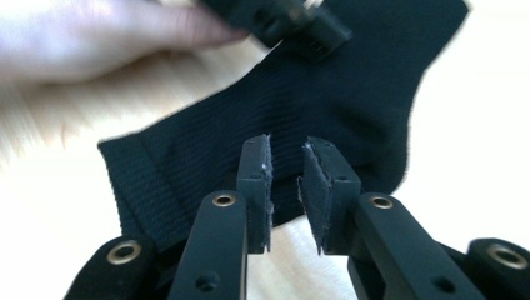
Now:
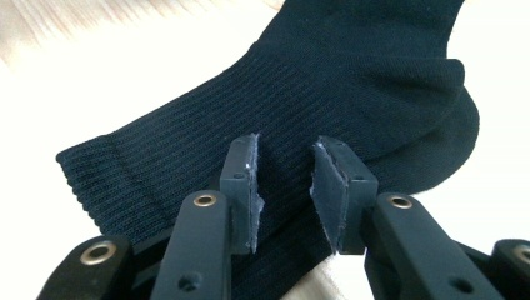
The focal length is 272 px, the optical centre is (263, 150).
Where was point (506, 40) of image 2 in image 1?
[441, 75]
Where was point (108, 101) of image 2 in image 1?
[103, 122]
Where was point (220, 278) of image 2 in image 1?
on the gripper
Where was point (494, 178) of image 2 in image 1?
[418, 191]
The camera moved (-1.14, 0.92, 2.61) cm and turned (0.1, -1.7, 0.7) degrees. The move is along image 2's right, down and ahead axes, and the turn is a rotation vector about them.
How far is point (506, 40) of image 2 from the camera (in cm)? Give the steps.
Same point in image 1: (441, 75)
Lens distortion: small
Corrected for the turn = (441, 75) rotated by (-0.1, 1.7, -0.7) degrees = (452, 72)
Disparity in x = 452 - 506 = -54 px
Pixels from centre = 452 - 263 = 189 px
Depth = (focal length × move right - pixels from centre × move ahead) / disparity = (272 × (-1.14) - 189 × 2.61) / (-54) = (-310.08 - 493.29) / (-54) = -803.37 / (-54) = 14.9 cm
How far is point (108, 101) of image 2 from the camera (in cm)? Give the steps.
Same point in image 1: (103, 122)
Lens distortion: small
Corrected for the turn = (103, 122) rotated by (-0.1, 1.7, -0.7) degrees = (113, 125)
Disparity in y = 125 - 101 = 24 px
Pixels from centre = 125 - 150 = -25 px
Depth = (focal length × move down - pixels from centre × move ahead) / disparity = (272 × 0.92 - (-25) × 2.61) / 24 = (250.24 - (-65.25)) / 24 = 315.49 / 24 = 13.1 cm
